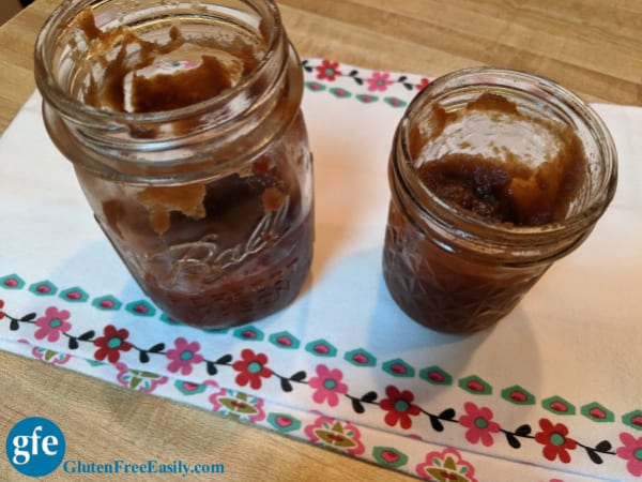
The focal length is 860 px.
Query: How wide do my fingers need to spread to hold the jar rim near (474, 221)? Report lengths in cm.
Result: 6.9 centimeters
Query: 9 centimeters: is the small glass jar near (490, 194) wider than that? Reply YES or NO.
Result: NO
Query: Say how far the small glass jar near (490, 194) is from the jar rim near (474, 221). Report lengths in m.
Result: My estimate is 0.061 meters.
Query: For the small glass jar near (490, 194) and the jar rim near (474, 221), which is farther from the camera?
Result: The small glass jar lies farther out.
